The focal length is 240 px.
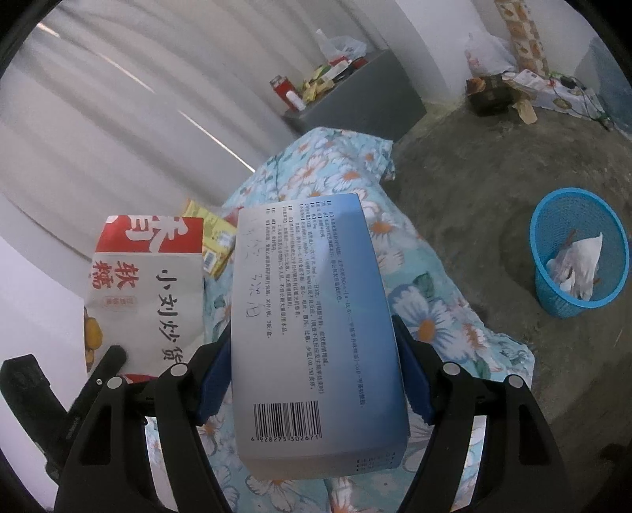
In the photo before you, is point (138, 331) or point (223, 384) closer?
point (223, 384)

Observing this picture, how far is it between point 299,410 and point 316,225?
88mm

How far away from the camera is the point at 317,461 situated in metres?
0.068

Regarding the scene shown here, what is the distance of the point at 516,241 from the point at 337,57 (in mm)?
1084

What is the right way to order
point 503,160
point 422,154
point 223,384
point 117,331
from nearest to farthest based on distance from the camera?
1. point 223,384
2. point 117,331
3. point 503,160
4. point 422,154

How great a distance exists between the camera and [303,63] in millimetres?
939

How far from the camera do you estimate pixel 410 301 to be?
0.528ft

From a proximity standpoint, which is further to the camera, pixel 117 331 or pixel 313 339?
pixel 117 331

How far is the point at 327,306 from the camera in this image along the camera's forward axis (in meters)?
0.101

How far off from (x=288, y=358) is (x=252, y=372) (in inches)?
0.64

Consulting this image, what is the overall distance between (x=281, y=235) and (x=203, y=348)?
0.067 metres

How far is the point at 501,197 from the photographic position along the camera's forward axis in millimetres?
574

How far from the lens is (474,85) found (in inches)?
26.77

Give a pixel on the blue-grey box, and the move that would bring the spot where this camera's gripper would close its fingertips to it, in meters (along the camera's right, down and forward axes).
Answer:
[312,328], offset (-0.001, -0.009, -0.033)

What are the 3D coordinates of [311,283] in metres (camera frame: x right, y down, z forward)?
(0.000, 0.010, 0.107)

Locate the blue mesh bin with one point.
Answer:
(580, 253)

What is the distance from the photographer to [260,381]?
0.283ft

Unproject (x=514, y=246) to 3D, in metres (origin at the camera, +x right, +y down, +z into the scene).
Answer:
(0.556, -0.040, 0.497)

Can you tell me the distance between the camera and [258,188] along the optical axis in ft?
1.400
